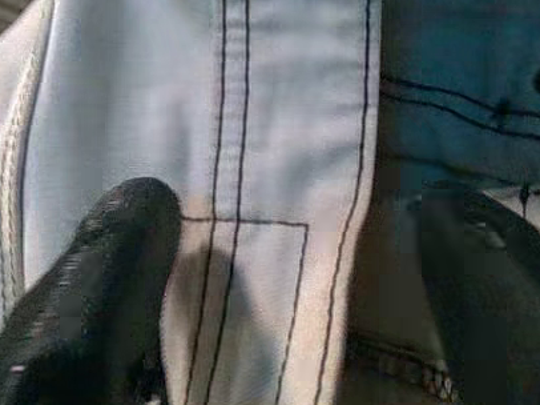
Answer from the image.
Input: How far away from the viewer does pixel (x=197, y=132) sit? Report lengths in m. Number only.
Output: 0.11
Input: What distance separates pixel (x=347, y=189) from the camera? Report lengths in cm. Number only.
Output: 10
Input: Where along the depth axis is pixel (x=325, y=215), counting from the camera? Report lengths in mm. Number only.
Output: 98
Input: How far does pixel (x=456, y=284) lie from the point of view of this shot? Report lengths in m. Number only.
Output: 0.08
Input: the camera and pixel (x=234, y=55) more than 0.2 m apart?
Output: no
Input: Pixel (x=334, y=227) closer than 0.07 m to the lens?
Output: no
